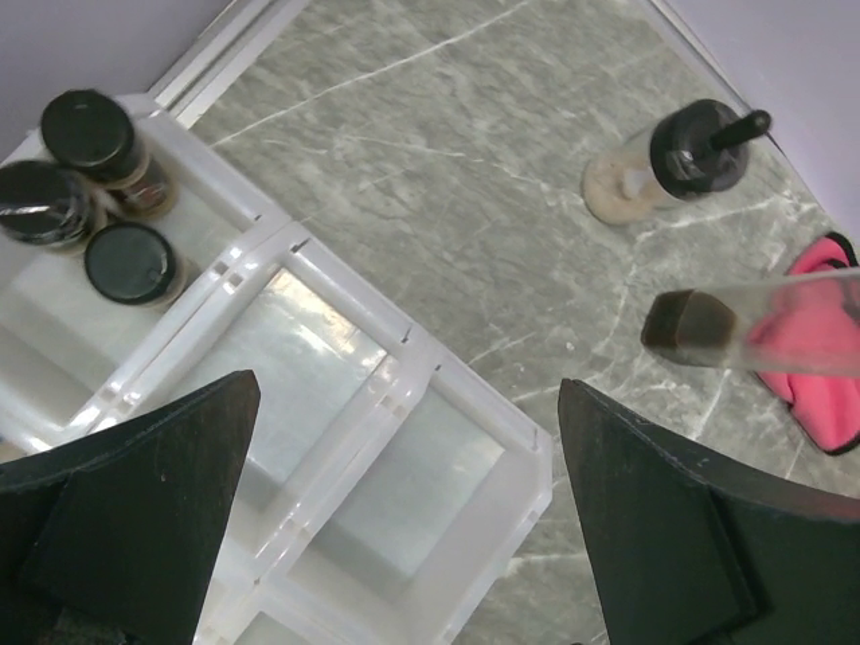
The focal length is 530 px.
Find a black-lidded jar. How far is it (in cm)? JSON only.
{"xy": [90, 135], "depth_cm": 25.1}
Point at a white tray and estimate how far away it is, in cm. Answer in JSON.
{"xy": [395, 483], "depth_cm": 39.1}
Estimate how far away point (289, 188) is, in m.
0.378
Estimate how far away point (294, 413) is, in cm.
37.4
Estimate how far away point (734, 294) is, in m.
0.366
